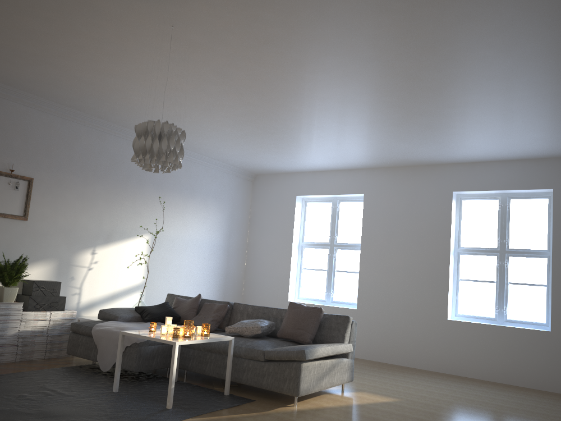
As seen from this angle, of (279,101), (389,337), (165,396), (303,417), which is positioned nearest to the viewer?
(303,417)

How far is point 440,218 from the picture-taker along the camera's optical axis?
678 centimetres

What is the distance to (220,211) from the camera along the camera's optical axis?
7997 millimetres

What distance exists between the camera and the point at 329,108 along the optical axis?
16.5 ft

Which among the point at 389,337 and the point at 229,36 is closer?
the point at 229,36

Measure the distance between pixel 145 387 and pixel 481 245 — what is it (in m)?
4.64

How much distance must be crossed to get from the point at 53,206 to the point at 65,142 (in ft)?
2.49

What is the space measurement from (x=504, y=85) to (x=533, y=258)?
304 cm

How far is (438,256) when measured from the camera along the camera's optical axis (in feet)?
22.0

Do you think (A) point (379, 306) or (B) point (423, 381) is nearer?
(B) point (423, 381)

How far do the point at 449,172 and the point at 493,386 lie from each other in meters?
2.79

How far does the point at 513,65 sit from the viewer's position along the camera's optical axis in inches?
148

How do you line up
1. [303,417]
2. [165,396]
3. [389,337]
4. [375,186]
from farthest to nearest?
[375,186] → [389,337] → [165,396] → [303,417]

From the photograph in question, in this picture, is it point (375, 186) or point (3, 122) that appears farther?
point (375, 186)

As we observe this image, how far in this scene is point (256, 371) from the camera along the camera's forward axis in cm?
435

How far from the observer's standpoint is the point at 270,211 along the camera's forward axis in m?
8.40

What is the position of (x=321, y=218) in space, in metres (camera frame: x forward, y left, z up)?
(8.12, -0.66, -0.12)

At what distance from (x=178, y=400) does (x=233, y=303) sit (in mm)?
1767

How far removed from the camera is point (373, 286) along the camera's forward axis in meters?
7.16

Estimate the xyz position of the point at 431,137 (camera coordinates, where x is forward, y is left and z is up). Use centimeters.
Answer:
(571, -173, 83)

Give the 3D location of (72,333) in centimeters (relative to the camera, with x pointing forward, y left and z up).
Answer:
(517, 217, -128)

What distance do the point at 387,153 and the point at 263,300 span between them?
3.24 metres

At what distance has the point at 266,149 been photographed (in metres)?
6.84
